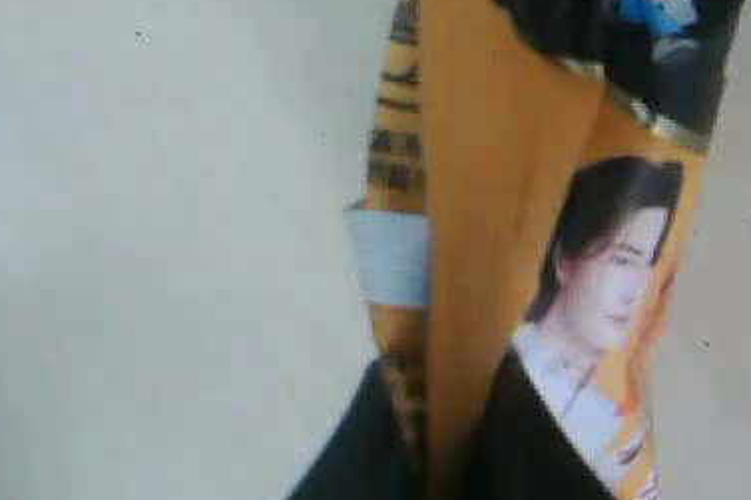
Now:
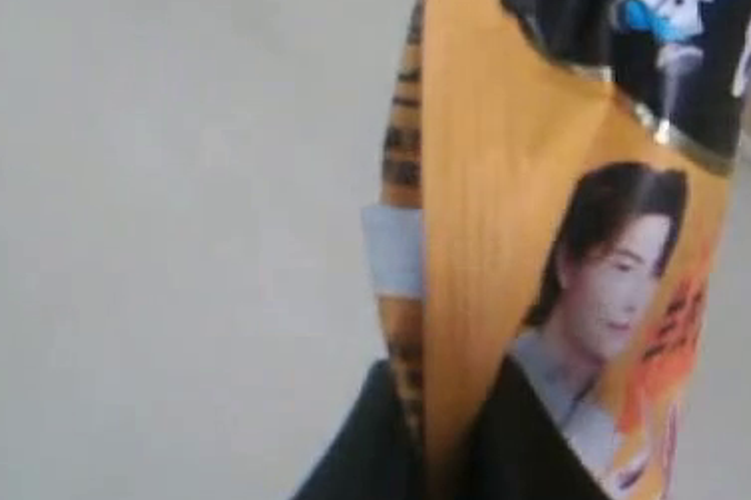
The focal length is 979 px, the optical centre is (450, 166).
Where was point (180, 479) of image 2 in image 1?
[93, 175]
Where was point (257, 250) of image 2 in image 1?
out of view
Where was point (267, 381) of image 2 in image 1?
[212, 54]
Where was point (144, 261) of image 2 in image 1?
out of view
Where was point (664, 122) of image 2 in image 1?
moved
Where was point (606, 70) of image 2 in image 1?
moved
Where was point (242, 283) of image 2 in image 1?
out of view
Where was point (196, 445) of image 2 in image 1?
[112, 132]
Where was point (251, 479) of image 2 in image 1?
[191, 195]
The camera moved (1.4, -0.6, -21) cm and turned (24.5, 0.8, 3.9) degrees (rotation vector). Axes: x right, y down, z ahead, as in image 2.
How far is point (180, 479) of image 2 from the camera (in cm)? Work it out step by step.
Same point in image 1: (93, 175)
Lens distortion: small
Without the rotation = (93, 175) rotated by (-24.5, -0.8, -3.9) degrees = (54, 654)
Parallax in y = 654 - 479 = 175 px
Pixels from centre = 654 - 166 = 488 px
Depth = (focal length · move down - pixels from centre · move ahead) / parallax = (979 · (-0.6) - 488 · (-21)) / 175 = (-587.4 - (-10248)) / 175 = 9660.6 / 175 = 55.2 cm
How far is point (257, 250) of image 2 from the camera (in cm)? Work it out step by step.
Same point in image 1: out of view, so can't triangulate
Estimated depth ≈ 57.2 cm
